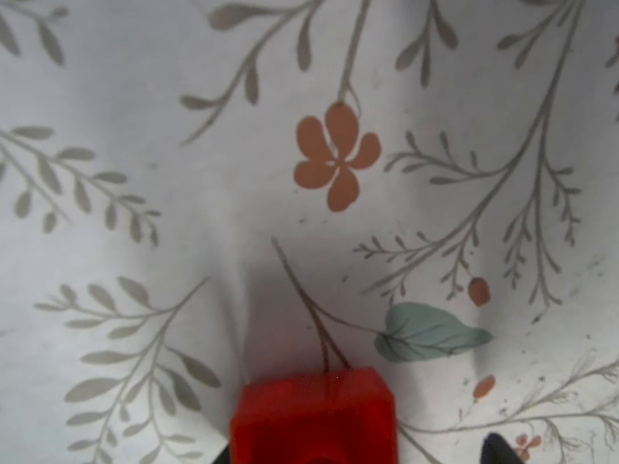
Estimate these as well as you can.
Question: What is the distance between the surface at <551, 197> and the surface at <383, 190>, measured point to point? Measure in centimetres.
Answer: approx. 4.3 cm

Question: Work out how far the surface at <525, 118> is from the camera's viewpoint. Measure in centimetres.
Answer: approx. 7.8 cm

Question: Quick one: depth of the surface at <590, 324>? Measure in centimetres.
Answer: approx. 10.0 cm

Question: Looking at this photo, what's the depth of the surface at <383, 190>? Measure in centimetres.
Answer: approx. 8.1 cm

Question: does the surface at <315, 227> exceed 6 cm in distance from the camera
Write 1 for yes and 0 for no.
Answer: 1

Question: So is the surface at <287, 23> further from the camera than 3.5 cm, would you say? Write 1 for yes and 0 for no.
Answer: 1

